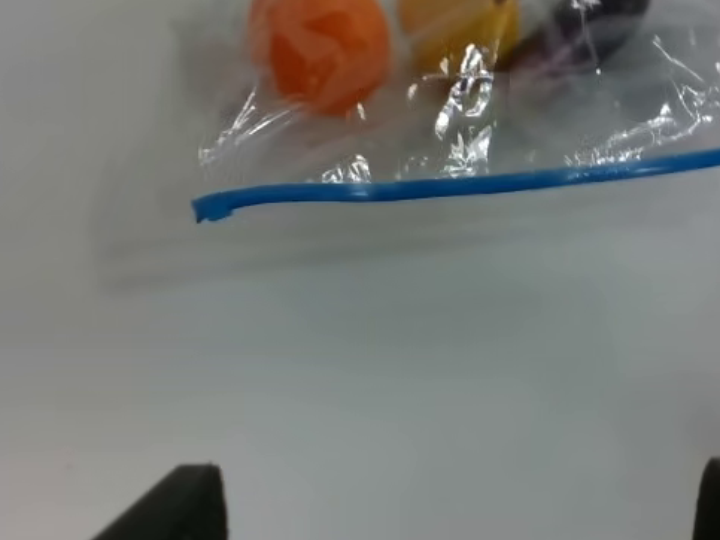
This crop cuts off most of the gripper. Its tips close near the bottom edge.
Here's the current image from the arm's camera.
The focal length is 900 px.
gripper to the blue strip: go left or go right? left
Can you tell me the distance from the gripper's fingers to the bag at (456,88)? around 39.3 cm
